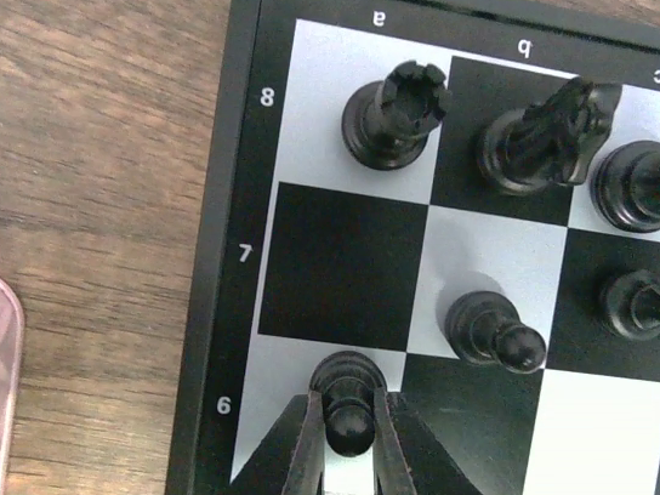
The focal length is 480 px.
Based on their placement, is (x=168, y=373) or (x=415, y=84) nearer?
(x=415, y=84)

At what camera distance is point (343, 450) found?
8.1 centimetres

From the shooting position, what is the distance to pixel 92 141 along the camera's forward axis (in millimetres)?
109

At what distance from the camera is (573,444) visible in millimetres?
104

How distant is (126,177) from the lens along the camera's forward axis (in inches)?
4.34

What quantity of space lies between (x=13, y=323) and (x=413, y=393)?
0.089m

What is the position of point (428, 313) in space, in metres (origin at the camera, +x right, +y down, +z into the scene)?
(0.021, 0.014, 0.100)

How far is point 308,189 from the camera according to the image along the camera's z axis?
0.318 ft

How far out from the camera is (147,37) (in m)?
0.109

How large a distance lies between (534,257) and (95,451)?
0.110 meters

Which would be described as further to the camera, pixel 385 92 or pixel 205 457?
pixel 205 457

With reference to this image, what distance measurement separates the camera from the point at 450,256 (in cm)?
10.0

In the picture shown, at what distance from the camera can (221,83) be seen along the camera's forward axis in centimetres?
9.6

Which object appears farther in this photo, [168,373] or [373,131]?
[168,373]

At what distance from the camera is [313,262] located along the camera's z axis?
0.321ft

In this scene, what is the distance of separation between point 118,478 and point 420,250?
8.9 cm

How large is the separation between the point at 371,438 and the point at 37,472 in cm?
8.4

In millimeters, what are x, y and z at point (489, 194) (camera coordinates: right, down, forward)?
(34, -11, 100)

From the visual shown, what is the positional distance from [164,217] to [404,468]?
0.078 meters

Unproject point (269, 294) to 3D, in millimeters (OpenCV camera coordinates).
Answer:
(-12, 10, 98)

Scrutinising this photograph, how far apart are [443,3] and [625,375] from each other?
3.56 inches
